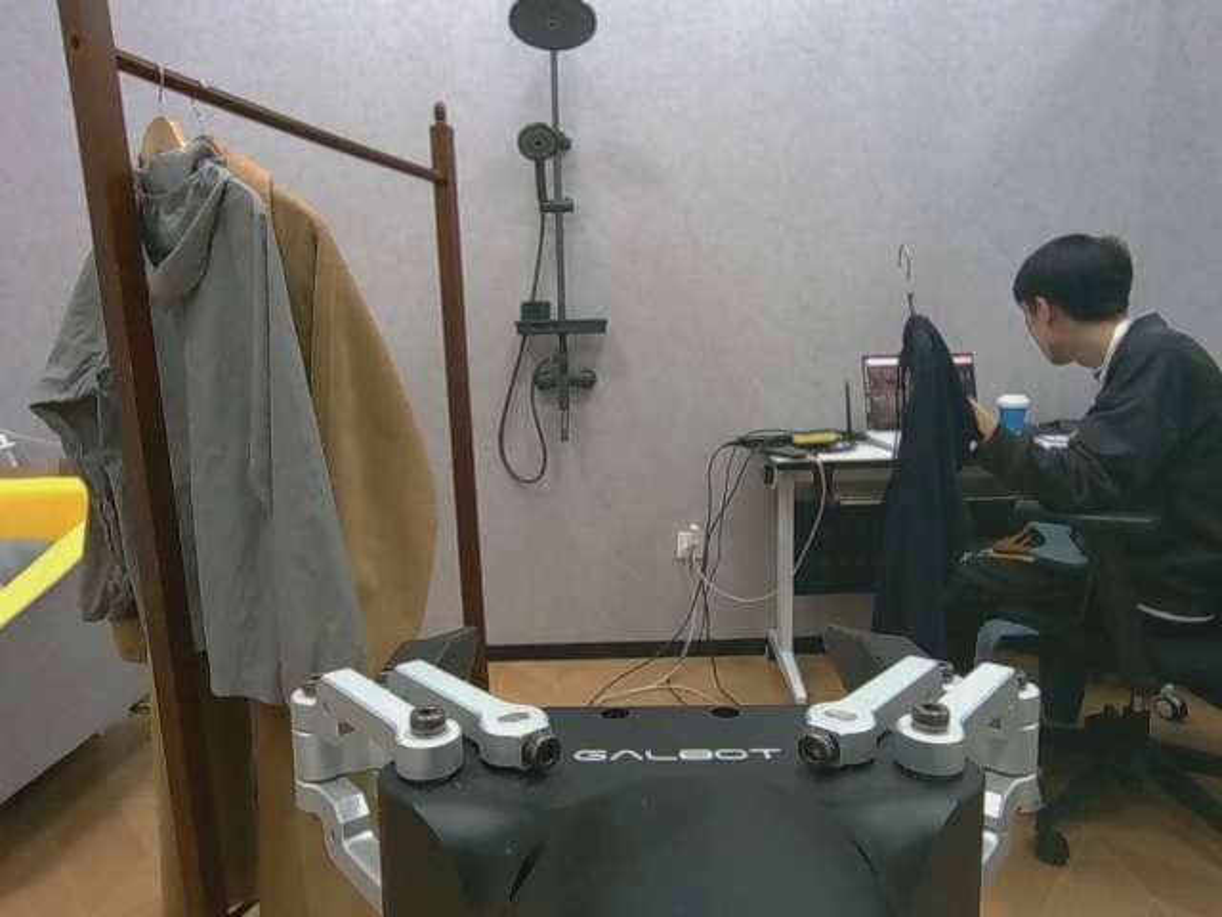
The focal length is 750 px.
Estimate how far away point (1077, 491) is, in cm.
134.6
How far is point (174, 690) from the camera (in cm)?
98.4
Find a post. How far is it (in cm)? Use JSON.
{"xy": [134, 409], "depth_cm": 90.0}
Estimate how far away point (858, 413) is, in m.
2.419
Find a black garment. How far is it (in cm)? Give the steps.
Position in the image: (923, 505)
Opposite edges: (890, 482), (958, 489)
Size in the image = √((958 - 890)² + (489 - 482)²) = 68 px
True size ≈ 9.9 cm
Depth = focal length × true size / size in the image = 750 × 9.9 / 68 = 109.2 cm
